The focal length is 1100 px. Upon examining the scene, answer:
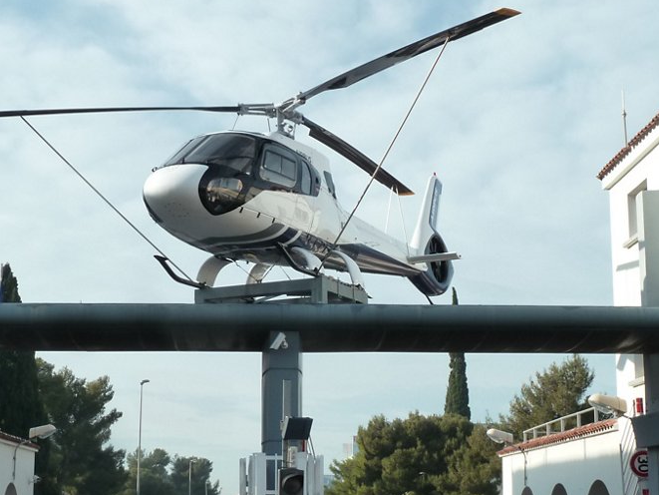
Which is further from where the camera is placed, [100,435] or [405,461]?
[100,435]

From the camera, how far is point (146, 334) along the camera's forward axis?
57.2 feet

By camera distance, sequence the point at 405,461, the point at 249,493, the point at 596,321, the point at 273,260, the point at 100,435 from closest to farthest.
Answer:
the point at 249,493 → the point at 596,321 → the point at 273,260 → the point at 405,461 → the point at 100,435

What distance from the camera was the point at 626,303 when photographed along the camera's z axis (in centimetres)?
2201

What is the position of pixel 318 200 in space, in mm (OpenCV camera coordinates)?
(-211, -896, 20892)

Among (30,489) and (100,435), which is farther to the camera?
(100,435)

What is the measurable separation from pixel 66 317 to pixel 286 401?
3.70 m

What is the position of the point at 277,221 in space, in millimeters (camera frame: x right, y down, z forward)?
(-922, -468, 19505)

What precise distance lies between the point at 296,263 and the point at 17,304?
5419mm

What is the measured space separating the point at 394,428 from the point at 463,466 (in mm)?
4128

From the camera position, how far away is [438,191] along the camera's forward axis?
1132 inches

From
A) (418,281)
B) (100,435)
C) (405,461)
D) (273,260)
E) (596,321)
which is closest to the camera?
(596,321)

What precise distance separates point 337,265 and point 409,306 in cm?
496

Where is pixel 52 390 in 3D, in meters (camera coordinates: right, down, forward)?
(-18.33, 9.45, 71.49)

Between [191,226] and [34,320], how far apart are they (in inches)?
132

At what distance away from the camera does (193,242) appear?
19.4 metres

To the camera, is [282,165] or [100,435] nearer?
[282,165]

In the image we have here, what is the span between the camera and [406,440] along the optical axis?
58.1m

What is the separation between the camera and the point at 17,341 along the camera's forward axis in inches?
703

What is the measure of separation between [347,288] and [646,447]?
5966 millimetres

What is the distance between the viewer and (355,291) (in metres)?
20.8

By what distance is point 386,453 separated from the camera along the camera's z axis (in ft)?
192

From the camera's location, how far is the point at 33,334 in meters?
17.3
